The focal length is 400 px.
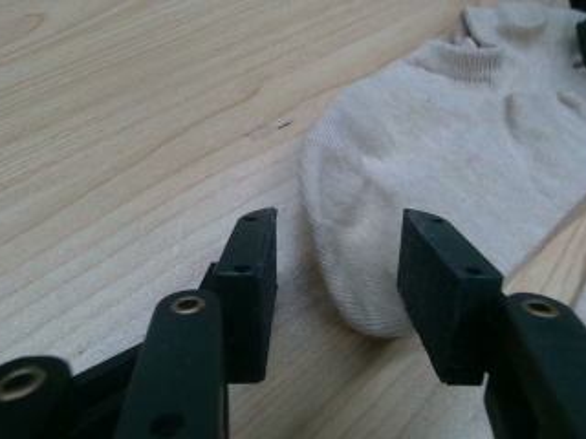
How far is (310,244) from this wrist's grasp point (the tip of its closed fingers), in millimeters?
8

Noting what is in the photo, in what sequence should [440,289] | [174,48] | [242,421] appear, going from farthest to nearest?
1. [174,48]
2. [242,421]
3. [440,289]

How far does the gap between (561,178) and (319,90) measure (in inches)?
3.69

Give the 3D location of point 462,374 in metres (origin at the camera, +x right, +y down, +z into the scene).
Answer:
(0.031, 0.029, 0.072)

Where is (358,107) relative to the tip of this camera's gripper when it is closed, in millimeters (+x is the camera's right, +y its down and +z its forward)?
(10, -45, 18)

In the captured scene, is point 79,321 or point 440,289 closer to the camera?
point 440,289

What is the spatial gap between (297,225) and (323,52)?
9.4cm

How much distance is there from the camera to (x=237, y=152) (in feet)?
0.462

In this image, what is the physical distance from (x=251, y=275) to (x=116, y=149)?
0.302 ft

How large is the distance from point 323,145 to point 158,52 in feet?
0.312

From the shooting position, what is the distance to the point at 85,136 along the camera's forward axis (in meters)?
0.141

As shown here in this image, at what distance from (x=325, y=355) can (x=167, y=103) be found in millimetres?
108

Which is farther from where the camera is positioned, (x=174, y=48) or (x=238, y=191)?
(x=174, y=48)

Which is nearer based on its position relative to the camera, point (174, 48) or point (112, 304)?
point (112, 304)

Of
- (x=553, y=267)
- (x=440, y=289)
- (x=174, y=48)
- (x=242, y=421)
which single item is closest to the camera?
(x=440, y=289)

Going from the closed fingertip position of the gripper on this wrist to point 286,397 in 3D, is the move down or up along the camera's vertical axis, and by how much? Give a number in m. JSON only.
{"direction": "down", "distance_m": 0.038}

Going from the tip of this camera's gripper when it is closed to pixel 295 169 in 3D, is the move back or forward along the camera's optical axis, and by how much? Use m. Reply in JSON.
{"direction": "forward", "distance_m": 0.025}

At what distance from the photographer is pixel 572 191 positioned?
13.3 cm

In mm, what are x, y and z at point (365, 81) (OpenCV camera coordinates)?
(28, -54, 153)

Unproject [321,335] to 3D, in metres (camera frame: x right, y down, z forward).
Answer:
(0.008, 0.032, 0.109)

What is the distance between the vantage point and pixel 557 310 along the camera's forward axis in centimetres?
6.5

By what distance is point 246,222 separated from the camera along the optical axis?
93mm

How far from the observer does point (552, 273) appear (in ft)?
0.399

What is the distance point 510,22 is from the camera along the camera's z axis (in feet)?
0.559

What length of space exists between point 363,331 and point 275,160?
67 mm

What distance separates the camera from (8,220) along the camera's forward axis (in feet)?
0.403

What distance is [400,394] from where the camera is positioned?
0.102 m
